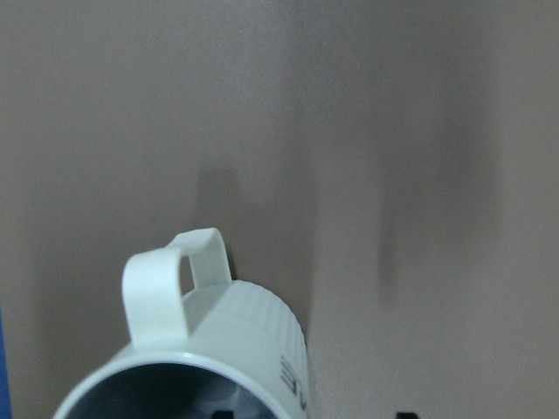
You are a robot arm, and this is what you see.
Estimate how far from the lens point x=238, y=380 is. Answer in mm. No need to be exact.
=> 117 millimetres.
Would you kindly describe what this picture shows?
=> The picture shows a white mug with a handle at the lower left, with its dark opening facing the camera, against a plain grey surface with a strip of blue at the left edge.
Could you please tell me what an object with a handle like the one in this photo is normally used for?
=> It is normally used for holding drinks such as coffee or tea.
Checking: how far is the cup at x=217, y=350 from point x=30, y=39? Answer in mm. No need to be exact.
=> 191 millimetres.
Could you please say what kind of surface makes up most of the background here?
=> Most of the background is a plain, smooth grey surface with soft shadows on it.
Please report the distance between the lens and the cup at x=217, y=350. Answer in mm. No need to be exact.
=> 126 millimetres.
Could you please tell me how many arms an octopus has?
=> Eight arms.
